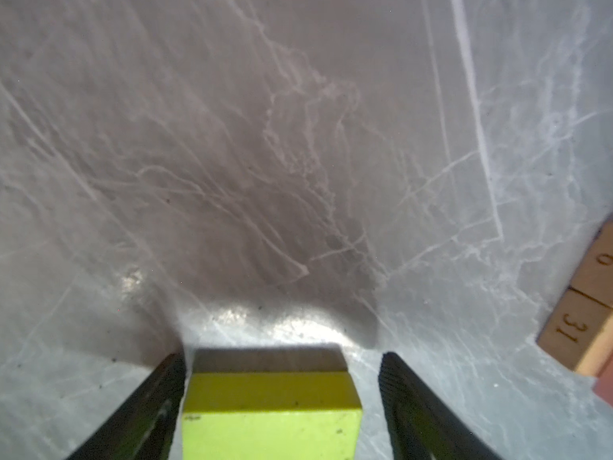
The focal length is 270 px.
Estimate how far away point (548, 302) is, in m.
0.104
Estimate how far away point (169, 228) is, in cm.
8.3
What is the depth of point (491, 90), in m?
0.080
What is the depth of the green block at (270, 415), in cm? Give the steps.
Real span ≈ 5.9 cm
Opposite edges: (182, 415), (361, 415)
Span in the image = 361 − 182 = 179 px
Depth = focal length × real span ÷ span in the image = 270 × 5.9 ÷ 179 = 8.9 cm
